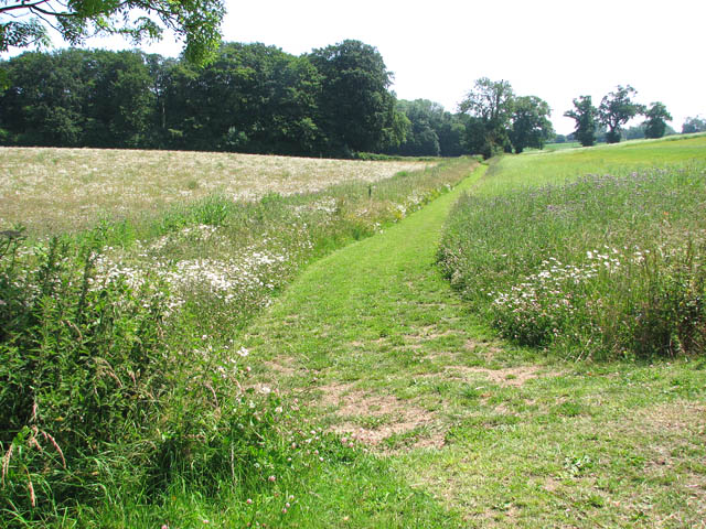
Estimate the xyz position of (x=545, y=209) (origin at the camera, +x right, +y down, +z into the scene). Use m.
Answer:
(5.31, -1.50, 12.35)

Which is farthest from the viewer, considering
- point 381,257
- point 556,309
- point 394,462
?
point 381,257

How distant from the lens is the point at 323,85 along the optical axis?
71125mm

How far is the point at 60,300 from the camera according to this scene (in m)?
3.37

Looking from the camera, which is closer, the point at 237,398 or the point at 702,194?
the point at 237,398

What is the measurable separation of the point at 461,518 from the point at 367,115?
70.5 meters

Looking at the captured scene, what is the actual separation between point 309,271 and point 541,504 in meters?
9.97

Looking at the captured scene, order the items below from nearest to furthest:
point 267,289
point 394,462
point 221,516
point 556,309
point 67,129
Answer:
1. point 221,516
2. point 394,462
3. point 556,309
4. point 267,289
5. point 67,129

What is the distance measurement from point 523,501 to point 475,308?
5.57 metres

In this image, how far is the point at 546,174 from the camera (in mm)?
27672

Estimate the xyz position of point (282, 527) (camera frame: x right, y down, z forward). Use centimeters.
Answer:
(-45, 168, 286)

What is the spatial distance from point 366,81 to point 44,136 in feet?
146

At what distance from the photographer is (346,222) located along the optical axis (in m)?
17.4

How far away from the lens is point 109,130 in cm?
6166

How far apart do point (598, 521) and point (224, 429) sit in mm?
2599

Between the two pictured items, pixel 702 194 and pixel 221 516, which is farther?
pixel 702 194

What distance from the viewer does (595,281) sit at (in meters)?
6.65

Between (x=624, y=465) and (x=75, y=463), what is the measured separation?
3.75 metres

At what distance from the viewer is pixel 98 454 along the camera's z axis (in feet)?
10.0

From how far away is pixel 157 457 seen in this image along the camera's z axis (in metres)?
3.24

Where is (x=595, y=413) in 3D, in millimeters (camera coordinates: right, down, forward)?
(2138, 1320, 3957)

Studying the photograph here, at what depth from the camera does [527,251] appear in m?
8.89

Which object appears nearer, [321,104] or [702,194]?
[702,194]
